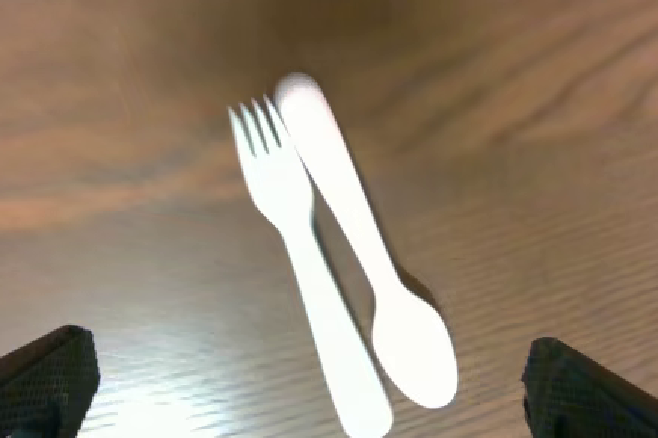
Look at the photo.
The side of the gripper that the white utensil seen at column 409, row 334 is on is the right.
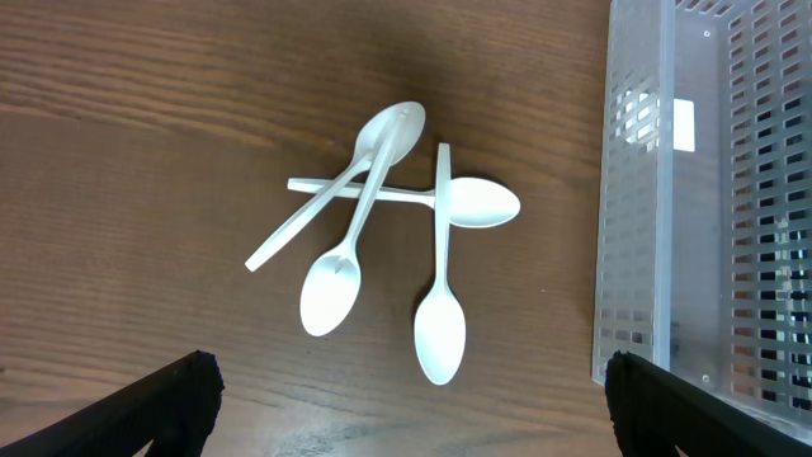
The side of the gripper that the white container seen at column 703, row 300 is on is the right.
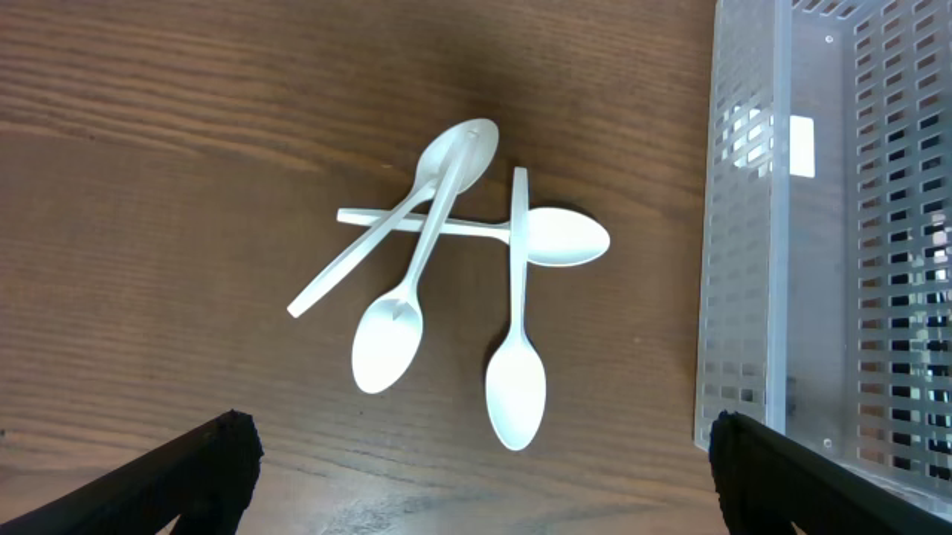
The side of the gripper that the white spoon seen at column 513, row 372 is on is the right.
